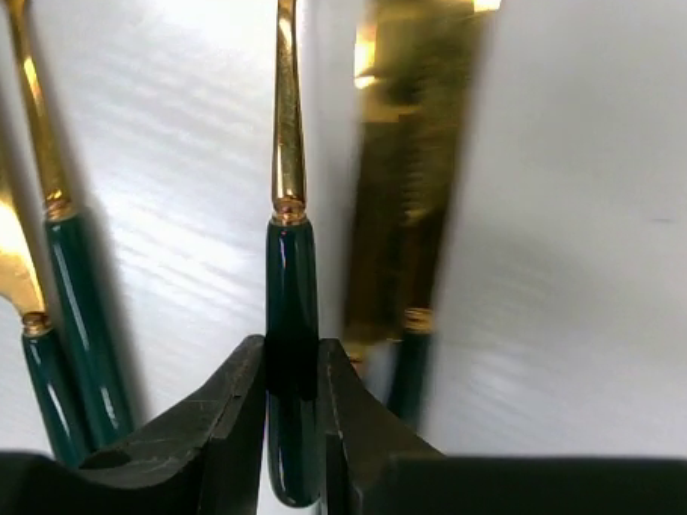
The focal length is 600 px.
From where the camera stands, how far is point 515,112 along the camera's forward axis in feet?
0.463

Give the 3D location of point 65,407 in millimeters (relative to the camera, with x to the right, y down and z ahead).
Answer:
(-81, 44, 167)

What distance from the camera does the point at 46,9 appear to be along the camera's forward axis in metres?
0.138

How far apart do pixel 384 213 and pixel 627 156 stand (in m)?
0.059

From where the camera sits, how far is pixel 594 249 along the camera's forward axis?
0.152 metres

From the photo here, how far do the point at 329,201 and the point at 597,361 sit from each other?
8.5 cm

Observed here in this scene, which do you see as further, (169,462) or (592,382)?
(592,382)

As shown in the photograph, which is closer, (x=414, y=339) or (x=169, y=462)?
(x=169, y=462)

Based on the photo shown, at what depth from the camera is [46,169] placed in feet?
0.486

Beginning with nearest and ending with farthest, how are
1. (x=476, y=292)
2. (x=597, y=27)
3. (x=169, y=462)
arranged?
1. (x=169, y=462)
2. (x=597, y=27)
3. (x=476, y=292)

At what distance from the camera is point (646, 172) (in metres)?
0.145

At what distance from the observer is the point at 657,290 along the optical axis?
0.156 metres

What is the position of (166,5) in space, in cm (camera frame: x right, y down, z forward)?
(-4.1, -5.8, 13.6)

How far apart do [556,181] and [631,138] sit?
1.9 cm

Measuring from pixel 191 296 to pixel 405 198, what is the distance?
0.065 metres

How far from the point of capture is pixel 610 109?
0.140 meters

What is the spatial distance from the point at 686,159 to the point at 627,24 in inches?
1.37

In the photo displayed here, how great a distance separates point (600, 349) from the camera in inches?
6.40

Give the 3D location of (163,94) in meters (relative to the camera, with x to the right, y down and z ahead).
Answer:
(-0.044, -0.040, 0.144)

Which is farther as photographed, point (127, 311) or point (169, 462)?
point (127, 311)

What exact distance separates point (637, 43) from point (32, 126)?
144mm

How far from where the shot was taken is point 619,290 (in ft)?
0.512

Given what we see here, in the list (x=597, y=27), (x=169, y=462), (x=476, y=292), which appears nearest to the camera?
(x=169, y=462)
